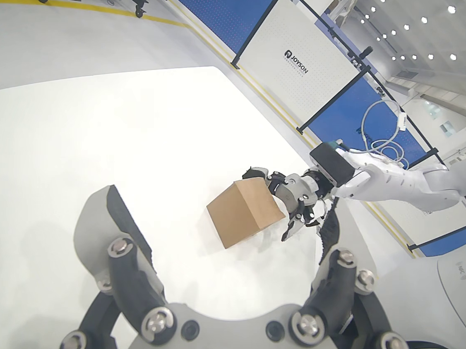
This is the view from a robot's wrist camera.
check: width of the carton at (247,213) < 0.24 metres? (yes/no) Yes.
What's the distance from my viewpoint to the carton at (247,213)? 28.6 centimetres.
